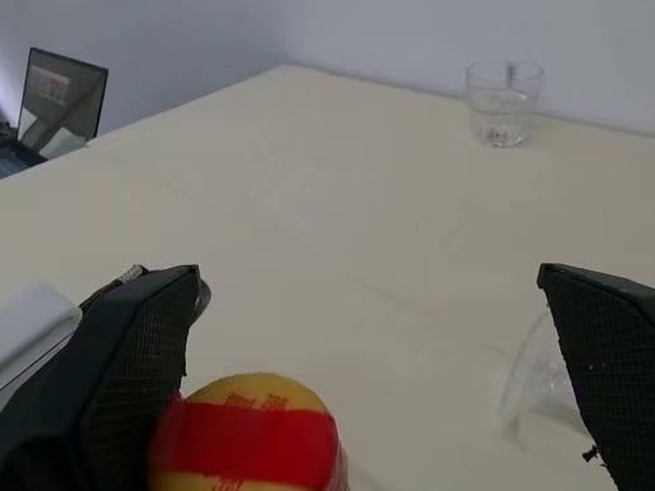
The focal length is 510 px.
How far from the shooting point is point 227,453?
0.07m

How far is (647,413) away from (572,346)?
0.070 ft

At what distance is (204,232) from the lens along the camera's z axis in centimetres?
49.5

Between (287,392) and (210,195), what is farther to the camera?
(210,195)

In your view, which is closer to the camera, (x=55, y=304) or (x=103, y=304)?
(x=103, y=304)

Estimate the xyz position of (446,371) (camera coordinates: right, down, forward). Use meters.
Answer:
(0.077, 0.081, 0.331)

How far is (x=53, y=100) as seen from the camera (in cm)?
90.1

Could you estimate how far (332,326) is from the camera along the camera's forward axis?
375mm

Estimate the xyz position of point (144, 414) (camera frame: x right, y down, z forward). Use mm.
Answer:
(-26, 24, 73)

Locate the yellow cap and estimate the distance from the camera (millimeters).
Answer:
(250,442), 77 millimeters

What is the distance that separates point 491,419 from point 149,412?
26.7cm

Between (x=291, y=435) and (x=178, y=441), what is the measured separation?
0.69 inches

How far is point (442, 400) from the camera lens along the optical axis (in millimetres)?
313

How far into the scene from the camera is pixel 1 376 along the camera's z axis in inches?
3.90

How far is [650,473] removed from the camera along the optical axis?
72 millimetres

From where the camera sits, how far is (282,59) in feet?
2.83

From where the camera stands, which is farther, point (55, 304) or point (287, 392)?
point (55, 304)

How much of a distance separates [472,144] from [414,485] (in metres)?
0.42
